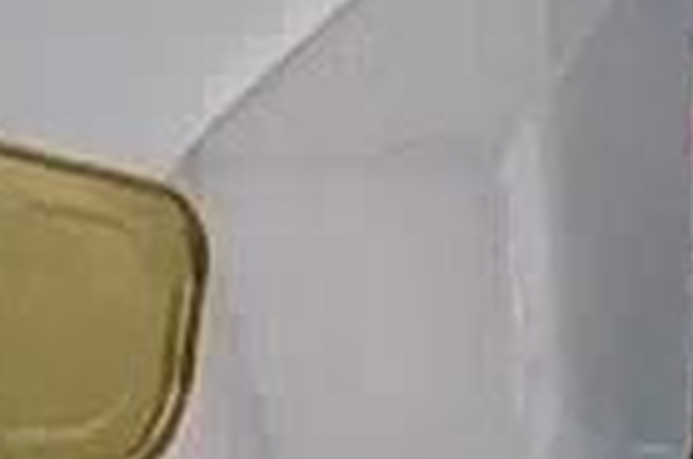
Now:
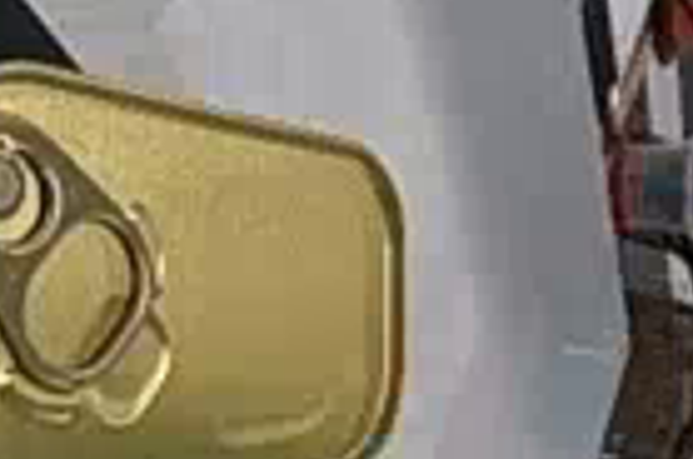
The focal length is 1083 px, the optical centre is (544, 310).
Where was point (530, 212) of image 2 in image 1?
[627, 312]
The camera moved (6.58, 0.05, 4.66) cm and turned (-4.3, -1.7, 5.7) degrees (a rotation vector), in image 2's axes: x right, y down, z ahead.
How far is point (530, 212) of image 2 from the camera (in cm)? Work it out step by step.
In image 1: (627, 312)
Lens distortion: small
With the camera's turn undone = (627, 312) rotated by (4.3, 1.7, -5.7) degrees = (655, 221)
Disparity in x = 655 - 530 = 125 px
Pixels from centre = 655 - 544 = 111 px
Depth = (focal length * move right - pixels from centre * move ahead) / disparity = (1083 * 6.58 - 111 * 4.66) / 125 = (7126.14 - 517.26) / 125 = 6608.88 / 125 = 52.9 cm
